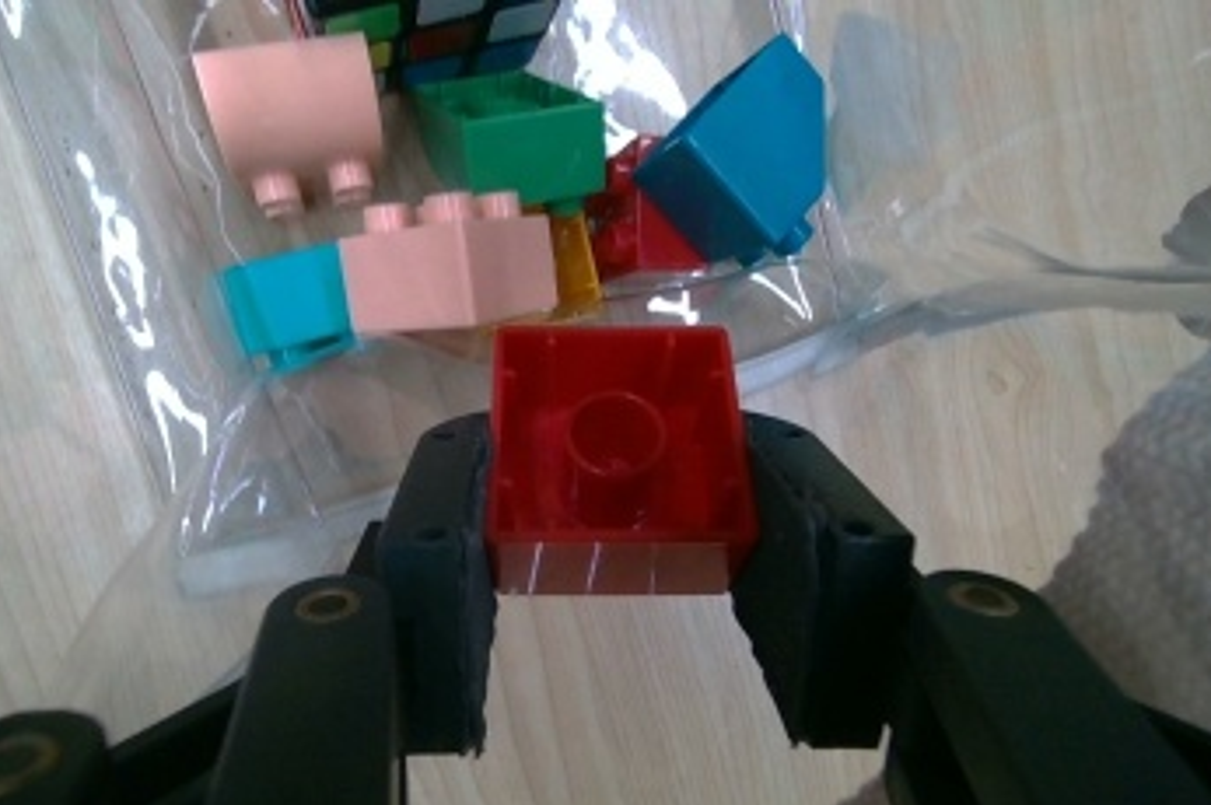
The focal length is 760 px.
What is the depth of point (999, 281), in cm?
24.3
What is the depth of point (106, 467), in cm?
18.4
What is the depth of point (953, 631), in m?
0.062
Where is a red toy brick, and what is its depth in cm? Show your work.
Position in the image: (589, 547)
Edge pixels: (495, 460), (743, 460)
Span in pixels = 743 - 495 = 248 px
Real span ~ 3.0 cm
Depth = focal length * real span / span in pixels = 760 * 3.0 / 248 = 9.2 cm
